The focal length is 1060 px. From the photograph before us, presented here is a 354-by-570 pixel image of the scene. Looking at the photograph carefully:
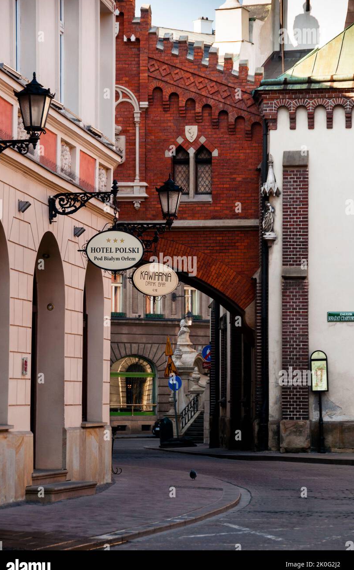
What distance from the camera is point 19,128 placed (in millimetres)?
13978

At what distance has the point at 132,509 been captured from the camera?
12724 millimetres

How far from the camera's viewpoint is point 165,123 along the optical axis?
91.6 ft

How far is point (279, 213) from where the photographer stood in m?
26.4

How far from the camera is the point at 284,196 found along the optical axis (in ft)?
86.5

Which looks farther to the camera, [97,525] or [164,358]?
[164,358]

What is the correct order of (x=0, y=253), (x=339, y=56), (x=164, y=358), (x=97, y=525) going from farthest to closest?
(x=164, y=358) > (x=339, y=56) > (x=0, y=253) > (x=97, y=525)

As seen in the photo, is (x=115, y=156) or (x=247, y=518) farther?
(x=115, y=156)

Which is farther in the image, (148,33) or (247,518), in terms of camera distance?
(148,33)

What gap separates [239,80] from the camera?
91.3 feet

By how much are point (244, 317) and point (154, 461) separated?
4.49 m

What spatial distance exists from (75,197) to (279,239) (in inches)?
476

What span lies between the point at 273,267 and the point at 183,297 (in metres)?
31.7

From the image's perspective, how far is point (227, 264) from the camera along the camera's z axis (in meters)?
27.2

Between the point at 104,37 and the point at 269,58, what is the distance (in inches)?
1079

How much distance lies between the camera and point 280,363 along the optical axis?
1026 inches

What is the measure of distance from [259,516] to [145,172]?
16318 mm

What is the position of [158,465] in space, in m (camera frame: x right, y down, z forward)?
(-0.41, 3.98, 23.19)

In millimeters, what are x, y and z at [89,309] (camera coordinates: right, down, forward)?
(-1496, 412, 18057)

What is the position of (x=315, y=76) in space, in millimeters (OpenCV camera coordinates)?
(3502, -5278, 26670)

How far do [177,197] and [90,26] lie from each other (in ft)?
10.7

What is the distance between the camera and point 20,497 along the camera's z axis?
13.5 m

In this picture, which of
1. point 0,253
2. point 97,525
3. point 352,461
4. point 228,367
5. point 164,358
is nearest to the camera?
point 97,525
